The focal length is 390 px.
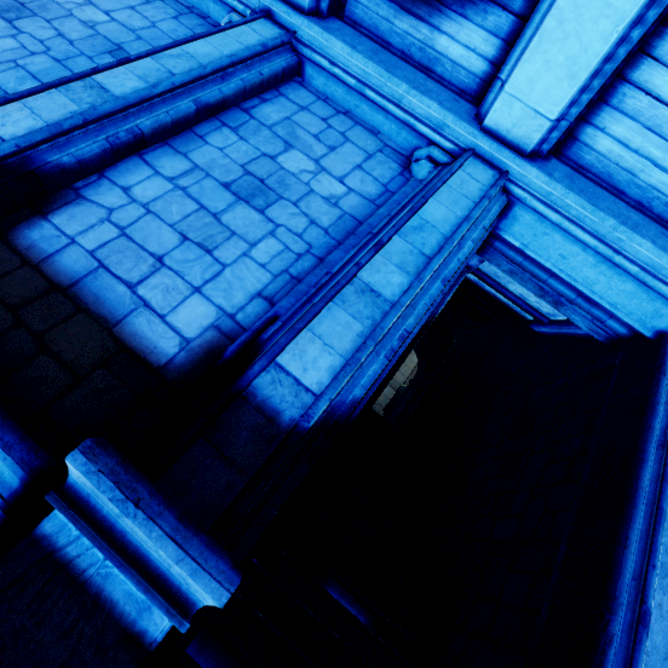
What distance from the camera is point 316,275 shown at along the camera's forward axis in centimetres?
338

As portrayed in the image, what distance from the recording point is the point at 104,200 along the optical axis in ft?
10.9

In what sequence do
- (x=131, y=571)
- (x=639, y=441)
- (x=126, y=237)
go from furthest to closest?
(x=639, y=441), (x=126, y=237), (x=131, y=571)

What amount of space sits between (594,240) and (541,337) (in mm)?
4046

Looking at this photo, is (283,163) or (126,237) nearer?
(126,237)

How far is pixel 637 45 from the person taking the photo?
11.3 feet

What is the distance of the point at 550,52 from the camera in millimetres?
3468

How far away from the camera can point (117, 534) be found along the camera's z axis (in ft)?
5.86

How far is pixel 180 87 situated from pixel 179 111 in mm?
256

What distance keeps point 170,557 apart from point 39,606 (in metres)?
0.53

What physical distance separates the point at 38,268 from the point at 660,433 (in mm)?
5453

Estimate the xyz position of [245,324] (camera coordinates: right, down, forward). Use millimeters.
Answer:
(-714, -79, 3100)

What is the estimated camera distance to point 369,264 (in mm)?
3199

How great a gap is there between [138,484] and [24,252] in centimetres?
229

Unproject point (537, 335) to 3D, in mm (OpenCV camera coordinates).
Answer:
(4202, 20, 7996)

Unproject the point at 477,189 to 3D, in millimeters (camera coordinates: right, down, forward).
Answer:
(1501, -1523, 4011)

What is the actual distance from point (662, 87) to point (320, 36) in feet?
11.9

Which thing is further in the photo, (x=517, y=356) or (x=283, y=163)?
(x=517, y=356)

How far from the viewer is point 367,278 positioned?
3.12m

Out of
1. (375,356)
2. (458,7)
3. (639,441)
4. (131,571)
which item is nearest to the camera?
(131,571)

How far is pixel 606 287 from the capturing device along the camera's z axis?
4.36 meters

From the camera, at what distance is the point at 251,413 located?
95.3 inches

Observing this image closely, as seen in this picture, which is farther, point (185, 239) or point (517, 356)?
point (517, 356)
